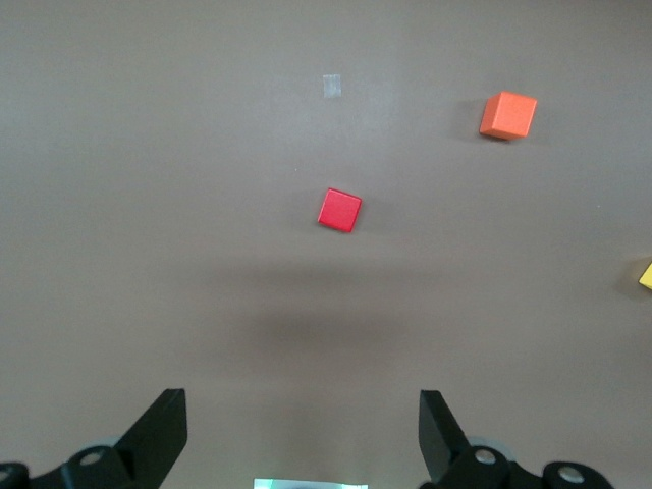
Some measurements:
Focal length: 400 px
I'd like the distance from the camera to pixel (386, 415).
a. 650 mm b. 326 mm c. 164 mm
a.

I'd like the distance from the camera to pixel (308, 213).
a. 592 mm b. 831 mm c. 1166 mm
a.

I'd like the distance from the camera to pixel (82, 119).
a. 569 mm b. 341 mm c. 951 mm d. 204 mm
a.

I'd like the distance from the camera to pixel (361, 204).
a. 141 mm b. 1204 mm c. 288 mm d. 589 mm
d.

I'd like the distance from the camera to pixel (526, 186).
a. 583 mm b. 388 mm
a.

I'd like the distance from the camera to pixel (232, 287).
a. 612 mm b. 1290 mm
a.

